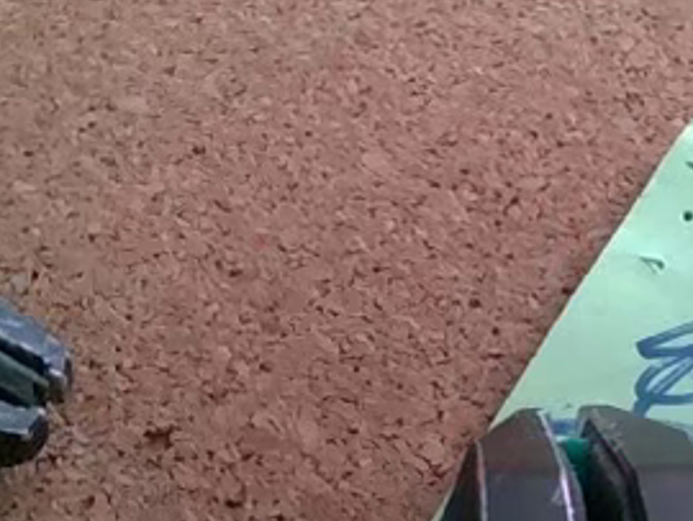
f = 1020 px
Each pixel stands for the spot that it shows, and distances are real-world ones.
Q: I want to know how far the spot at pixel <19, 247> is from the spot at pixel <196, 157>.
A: 2.7 centimeters.
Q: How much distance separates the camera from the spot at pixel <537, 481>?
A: 7.8 centimeters.
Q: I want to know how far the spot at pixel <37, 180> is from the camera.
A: 14.6 centimeters.
